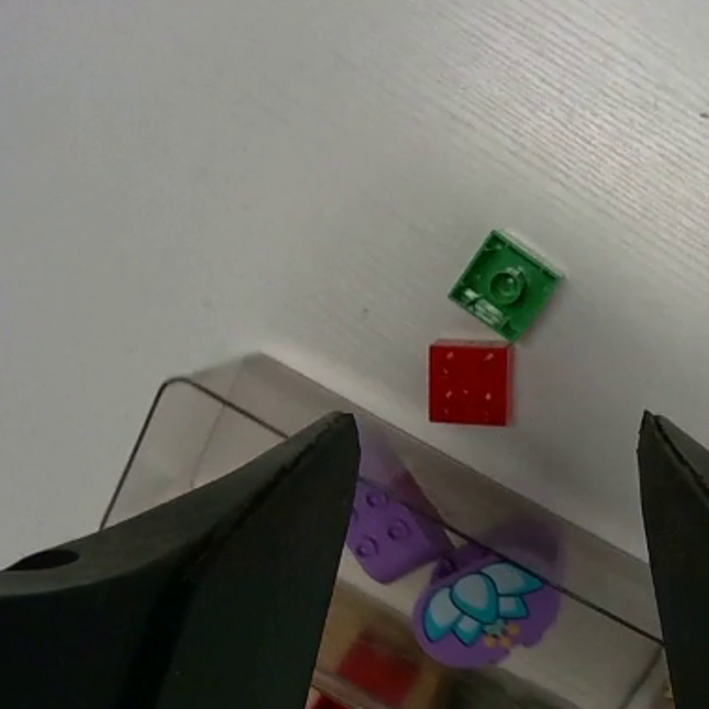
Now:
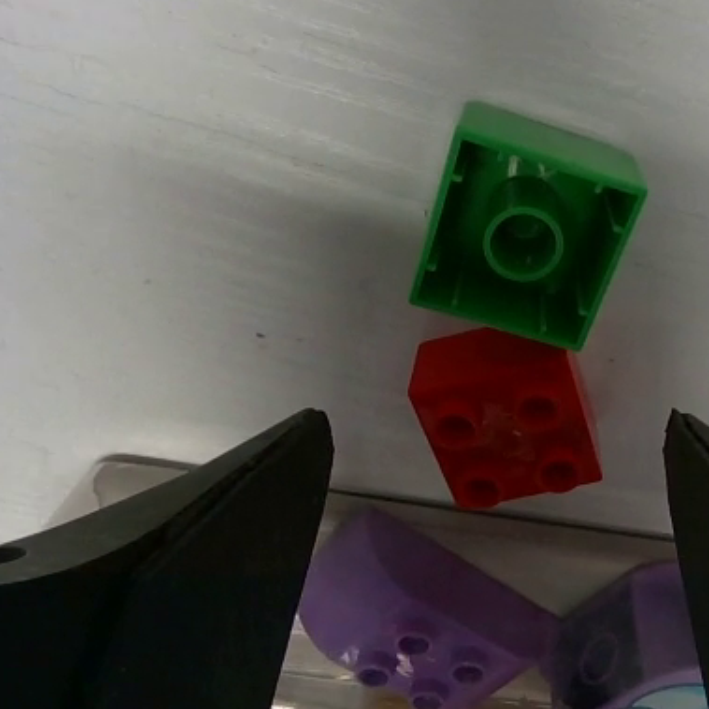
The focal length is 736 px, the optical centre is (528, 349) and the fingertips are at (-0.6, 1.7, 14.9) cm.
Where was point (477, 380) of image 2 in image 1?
[459, 356]
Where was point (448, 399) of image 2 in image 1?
[442, 364]
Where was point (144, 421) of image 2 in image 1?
[284, 339]
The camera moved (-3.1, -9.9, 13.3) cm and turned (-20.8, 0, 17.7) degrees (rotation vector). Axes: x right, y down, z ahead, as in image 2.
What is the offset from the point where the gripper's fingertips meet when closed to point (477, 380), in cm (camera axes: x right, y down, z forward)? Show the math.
Same point in image 1: (459, 356)
Lens distortion: small
Without the rotation = (459, 356) rotated by (20.8, 0, -17.7) degrees = (418, 105)
Parallax in y = 105 - 380 = -275 px
Pixels from centre = 105 - 349 = -244 px
Depth = (focal length · move down - pixels from centre · move ahead) / parallax = (736 · (-9.9) - (-244) · 13.3) / (-275) = (-7286.4 - (-3245.2)) / (-275) = -4041.2 / (-275) = 14.7 cm
Right of the camera = (x - centre x) · depth / focal length = (477 - 528) · 14.7 / 736 = -1.0 cm
Down from the camera = (y - centre y) · depth / focal length = (380 - 349) · 14.7 / 736 = 0.6 cm
Offset = (right, down, depth) - fingertips = (-1.0, 0.6, 14.7) - (-0.6, 1.7, 14.9) = (-0.4, -1.1, -0.2) cm
Is that point where the fingertips would close? maybe
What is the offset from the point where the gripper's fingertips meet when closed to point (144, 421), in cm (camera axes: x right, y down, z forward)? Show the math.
Same point in image 1: (284, 339)
Lens distortion: small
Without the rotation = (284, 339) rotated by (20.8, 0, -17.7) degrees = (237, 145)
Parallax in y = 145 - 421 = -276 px
Pixels from centre = 145 - 349 = -204 px
Depth = (focal length · move down - pixels from centre · move ahead) / parallax = (736 · (-9.9) - (-204) · 13.3) / (-276) = (-7286.4 - (-2713.2)) / (-276) = -4573.2 / (-276) = 16.6 cm
Right of the camera = (x - centre x) · depth / focal length = (144 - 528) · 16.6 / 736 = -8.7 cm
Down from the camera = (y - centre y) · depth / focal length = (421 - 349) · 16.6 / 736 = 1.6 cm
Offset = (right, down, depth) - fingertips = (-8.7, 1.6, 16.6) - (-0.6, 1.7, 14.9) = (-8.1, -0.1, 1.7) cm
Is that point where the fingertips would close? no
